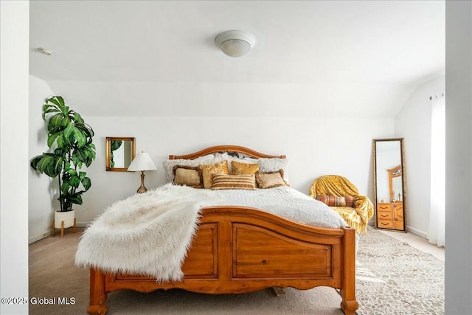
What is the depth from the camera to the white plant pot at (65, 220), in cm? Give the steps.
Opposite edges: (54, 218), (75, 218)
True span across the view ≈ 30.4 cm
Span in pixels = 75 − 54 = 21 px
Focal length ≈ 240 px
Distance = focal length × true span ÷ span in pixels = 240 × 30.4 ÷ 21 = 347.4 cm
